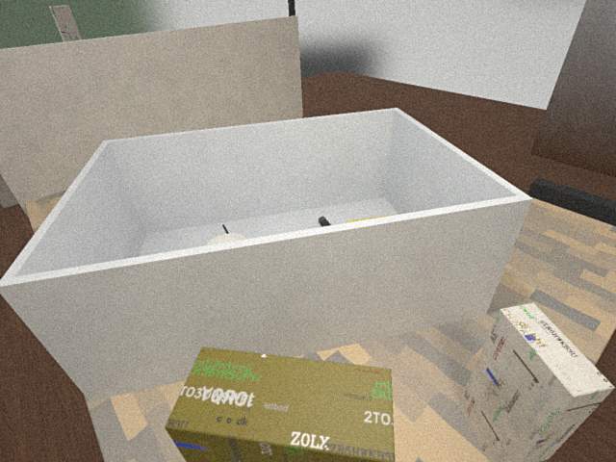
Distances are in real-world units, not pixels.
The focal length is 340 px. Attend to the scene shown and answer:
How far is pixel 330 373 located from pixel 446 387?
28.6cm

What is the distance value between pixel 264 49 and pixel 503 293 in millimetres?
1056

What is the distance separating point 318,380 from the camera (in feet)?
0.814

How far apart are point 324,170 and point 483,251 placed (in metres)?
0.409

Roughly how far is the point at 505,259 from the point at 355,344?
0.248 metres

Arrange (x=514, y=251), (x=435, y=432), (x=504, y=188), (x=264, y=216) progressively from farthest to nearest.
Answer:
(x=264, y=216) → (x=514, y=251) → (x=504, y=188) → (x=435, y=432)

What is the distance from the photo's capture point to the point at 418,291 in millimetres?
477

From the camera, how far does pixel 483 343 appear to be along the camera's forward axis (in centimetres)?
51.0

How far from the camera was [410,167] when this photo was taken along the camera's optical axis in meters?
0.697

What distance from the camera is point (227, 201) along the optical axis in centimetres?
76.7

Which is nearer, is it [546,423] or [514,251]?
[546,423]

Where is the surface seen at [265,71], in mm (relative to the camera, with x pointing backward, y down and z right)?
(-1206, -567, -152)

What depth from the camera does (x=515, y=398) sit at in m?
0.325

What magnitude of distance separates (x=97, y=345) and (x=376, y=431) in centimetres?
35.0

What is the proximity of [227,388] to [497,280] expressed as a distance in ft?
1.400

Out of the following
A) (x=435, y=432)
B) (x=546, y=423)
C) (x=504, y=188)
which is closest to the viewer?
(x=546, y=423)

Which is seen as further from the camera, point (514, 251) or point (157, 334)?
point (514, 251)

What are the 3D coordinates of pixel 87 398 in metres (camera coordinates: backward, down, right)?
(-0.465, 0.231, -0.303)

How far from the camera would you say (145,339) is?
0.417 meters

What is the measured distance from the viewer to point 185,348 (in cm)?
44.2

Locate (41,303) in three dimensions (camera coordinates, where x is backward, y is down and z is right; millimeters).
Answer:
(-355, 76, -279)

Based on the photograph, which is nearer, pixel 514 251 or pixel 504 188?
pixel 504 188

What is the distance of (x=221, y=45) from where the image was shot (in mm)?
1071
